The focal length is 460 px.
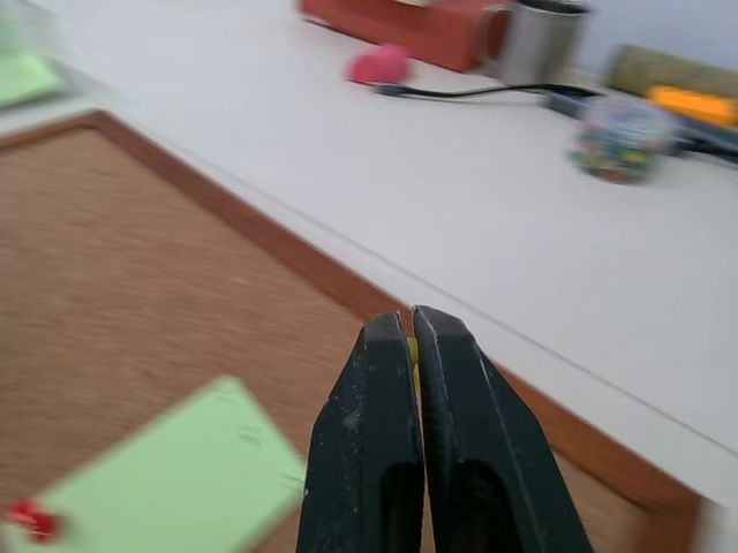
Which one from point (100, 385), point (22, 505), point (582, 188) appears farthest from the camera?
point (582, 188)

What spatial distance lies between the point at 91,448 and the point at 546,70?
47.3 centimetres

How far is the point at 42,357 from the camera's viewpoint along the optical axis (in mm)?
170

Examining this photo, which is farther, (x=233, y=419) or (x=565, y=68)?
(x=565, y=68)

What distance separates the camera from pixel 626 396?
0.636ft

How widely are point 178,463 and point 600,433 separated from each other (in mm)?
145

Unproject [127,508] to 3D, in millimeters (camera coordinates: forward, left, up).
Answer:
(134, 70, -69)

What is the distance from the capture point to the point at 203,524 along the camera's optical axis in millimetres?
133

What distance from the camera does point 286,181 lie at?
0.952 ft

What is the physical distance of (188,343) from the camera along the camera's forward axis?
18.0 centimetres

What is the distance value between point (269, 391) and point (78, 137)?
236mm

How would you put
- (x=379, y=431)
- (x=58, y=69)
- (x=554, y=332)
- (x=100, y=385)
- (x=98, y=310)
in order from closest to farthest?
(x=379, y=431), (x=100, y=385), (x=98, y=310), (x=554, y=332), (x=58, y=69)

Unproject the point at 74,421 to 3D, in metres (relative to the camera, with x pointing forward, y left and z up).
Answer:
(0.153, 0.098, -0.049)

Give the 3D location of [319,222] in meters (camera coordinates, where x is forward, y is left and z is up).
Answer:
(0.261, 0.025, 0.031)

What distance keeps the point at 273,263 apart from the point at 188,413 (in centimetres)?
8.2

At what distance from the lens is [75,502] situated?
0.440 ft

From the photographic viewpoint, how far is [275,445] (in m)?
0.15

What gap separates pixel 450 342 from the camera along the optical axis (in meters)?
0.08

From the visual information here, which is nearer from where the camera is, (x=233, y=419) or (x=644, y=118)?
(x=233, y=419)

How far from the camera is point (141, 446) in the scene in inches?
5.84

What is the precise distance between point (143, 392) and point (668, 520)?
0.587ft

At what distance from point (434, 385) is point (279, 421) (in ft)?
0.33

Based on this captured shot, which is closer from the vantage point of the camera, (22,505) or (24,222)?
(22,505)
